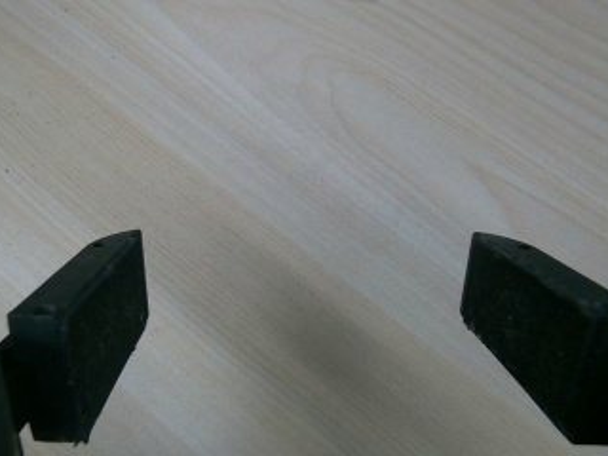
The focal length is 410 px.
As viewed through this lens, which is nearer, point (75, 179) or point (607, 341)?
point (607, 341)

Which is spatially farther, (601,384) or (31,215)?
(31,215)

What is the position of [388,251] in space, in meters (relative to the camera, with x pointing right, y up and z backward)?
(0.032, -0.009, -0.162)

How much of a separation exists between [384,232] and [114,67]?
0.444 feet

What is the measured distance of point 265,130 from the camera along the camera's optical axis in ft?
0.560

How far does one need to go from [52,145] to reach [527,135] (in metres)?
0.197

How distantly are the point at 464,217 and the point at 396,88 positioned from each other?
61 mm

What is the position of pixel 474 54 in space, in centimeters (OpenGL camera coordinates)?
(7.3, 7.5, -18.4)

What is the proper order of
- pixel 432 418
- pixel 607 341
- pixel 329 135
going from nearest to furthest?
pixel 607 341 < pixel 432 418 < pixel 329 135

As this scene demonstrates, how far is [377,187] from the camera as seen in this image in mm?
168

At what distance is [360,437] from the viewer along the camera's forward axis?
147 millimetres

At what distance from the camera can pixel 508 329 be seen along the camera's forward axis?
0.291ft

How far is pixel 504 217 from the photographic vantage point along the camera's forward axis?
168 mm

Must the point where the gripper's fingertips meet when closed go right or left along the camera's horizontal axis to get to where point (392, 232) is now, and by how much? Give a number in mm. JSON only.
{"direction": "right", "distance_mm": 35}

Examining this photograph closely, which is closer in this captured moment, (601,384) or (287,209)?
(601,384)

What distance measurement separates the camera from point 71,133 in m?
0.166

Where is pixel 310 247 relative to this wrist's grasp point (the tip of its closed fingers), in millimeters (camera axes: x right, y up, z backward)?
(3, -1, -48)

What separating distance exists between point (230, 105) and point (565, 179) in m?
0.139

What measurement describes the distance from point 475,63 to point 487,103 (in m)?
0.019

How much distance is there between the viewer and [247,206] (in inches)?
6.41

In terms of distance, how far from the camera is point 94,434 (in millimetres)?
141

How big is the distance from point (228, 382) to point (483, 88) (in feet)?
0.518

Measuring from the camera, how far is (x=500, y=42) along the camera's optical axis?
0.186m

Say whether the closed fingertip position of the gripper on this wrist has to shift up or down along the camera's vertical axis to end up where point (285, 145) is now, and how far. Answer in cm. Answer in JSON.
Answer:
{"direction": "up", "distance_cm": 4.0}

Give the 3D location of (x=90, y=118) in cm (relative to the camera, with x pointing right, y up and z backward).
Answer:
(-9.1, 4.6, -16.8)

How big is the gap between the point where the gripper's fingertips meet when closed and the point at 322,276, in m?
0.048

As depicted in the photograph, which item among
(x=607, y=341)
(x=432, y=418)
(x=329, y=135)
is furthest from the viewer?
(x=329, y=135)
